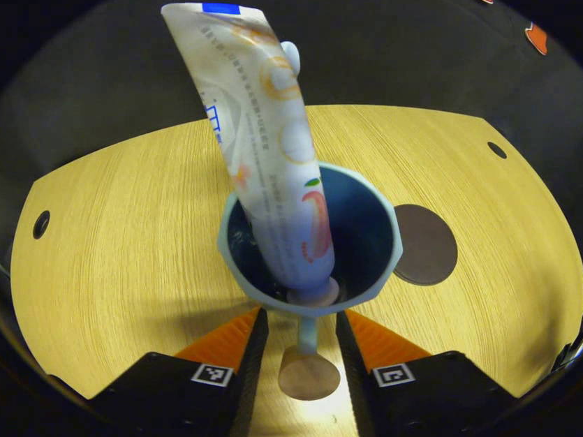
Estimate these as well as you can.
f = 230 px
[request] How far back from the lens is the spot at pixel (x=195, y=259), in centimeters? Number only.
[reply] 20.3
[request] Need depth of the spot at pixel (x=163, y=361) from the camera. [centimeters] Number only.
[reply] 6.3
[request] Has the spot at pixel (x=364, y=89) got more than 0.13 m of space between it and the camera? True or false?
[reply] true
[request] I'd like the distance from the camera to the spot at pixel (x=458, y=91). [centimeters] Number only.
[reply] 29.0
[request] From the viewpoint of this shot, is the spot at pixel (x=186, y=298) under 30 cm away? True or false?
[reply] true
